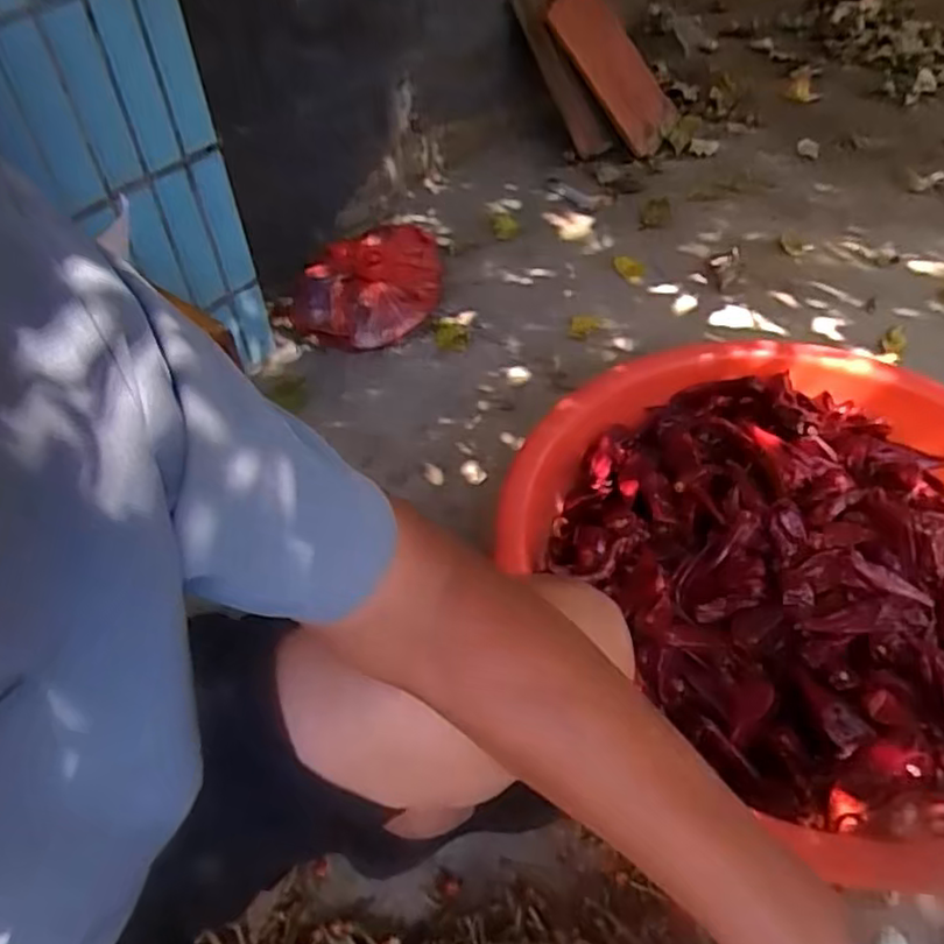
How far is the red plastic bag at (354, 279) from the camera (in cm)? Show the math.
Opposite edges: (294, 288), (442, 286)
Actual size ~ 25.1 cm
Size in pixels = sqrt((442 - 294)**2 + (288 - 286)**2) = 148 px
Focal length ~ 760 px
Depth = focal length * actual size / size in pixels = 760 * 25.1 / 148 = 128.9 cm
